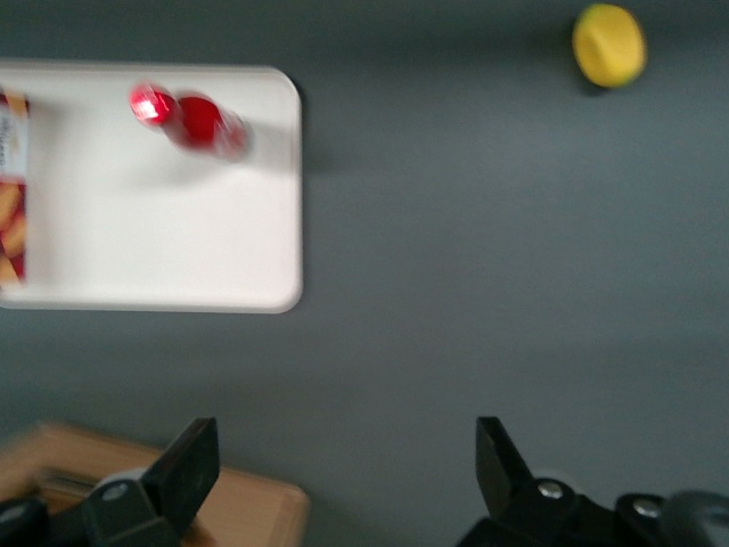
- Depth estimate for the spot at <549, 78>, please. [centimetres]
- 48.4 cm from the camera.
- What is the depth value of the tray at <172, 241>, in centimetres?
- 50.6 cm, roughly.
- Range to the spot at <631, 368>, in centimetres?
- I'd estimate 53.0 cm.
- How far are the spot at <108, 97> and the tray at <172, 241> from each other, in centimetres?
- approx 17.2 cm
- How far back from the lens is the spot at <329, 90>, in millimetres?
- Roughly 487 mm from the viewpoint.
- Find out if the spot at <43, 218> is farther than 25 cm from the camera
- Yes.
